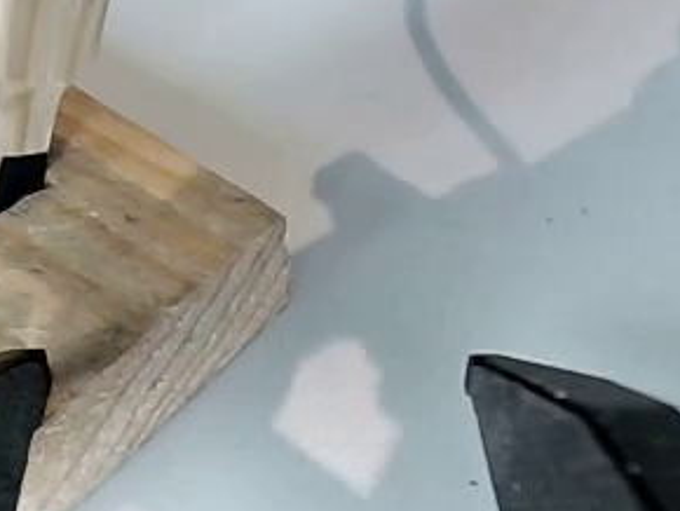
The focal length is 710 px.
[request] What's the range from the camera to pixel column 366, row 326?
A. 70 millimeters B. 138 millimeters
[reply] B
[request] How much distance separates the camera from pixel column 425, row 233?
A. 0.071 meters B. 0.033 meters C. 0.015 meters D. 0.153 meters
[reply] D
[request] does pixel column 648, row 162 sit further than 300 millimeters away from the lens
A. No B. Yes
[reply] A
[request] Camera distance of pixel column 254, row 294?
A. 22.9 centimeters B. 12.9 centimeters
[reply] B
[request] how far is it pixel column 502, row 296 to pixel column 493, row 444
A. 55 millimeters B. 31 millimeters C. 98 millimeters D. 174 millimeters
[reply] A
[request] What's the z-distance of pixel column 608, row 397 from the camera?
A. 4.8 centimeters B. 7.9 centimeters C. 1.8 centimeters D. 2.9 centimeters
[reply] B
